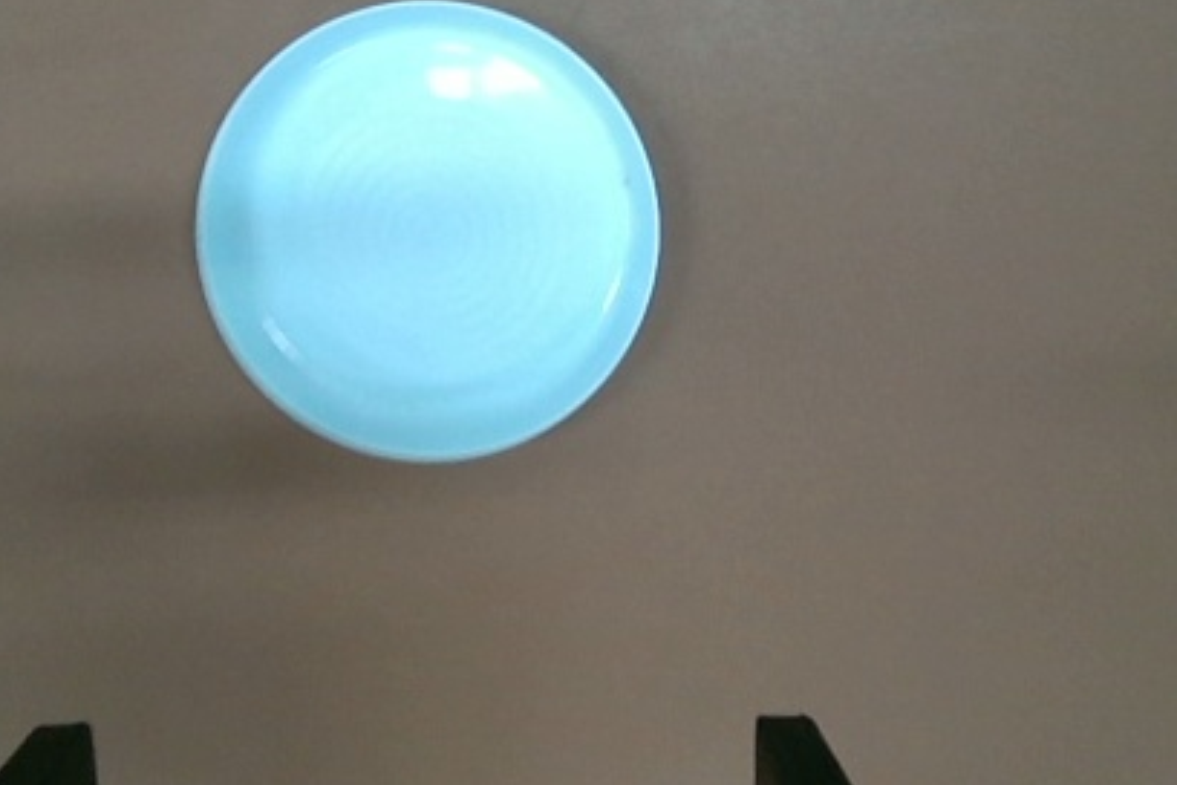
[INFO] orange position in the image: no orange visible
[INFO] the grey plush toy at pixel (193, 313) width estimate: not in this picture
